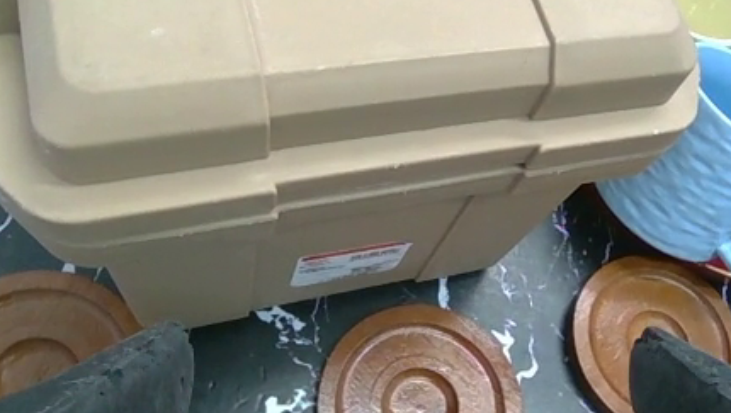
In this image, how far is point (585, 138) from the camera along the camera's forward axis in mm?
245

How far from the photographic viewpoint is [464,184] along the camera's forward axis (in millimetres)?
253

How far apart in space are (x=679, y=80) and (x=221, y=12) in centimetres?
14.9

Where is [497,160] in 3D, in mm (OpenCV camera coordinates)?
(44, -15, 244)

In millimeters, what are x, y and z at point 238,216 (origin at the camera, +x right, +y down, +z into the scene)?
(-38, 3, 231)

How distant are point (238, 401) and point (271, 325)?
0.04 metres

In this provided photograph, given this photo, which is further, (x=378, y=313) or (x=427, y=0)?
(x=378, y=313)

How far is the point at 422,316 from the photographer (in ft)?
1.31

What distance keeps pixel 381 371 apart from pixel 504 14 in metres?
0.22

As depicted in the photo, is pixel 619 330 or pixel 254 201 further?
pixel 619 330

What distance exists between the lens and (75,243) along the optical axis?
0.22m

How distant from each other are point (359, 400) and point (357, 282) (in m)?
0.06

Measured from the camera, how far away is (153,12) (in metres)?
0.21

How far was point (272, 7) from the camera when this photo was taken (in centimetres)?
21.4

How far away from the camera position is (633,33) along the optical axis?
233 millimetres

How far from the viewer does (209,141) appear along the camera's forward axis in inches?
8.22

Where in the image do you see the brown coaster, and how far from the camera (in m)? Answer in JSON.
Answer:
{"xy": [419, 408], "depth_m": 0.380}

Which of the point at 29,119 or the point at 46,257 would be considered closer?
the point at 29,119
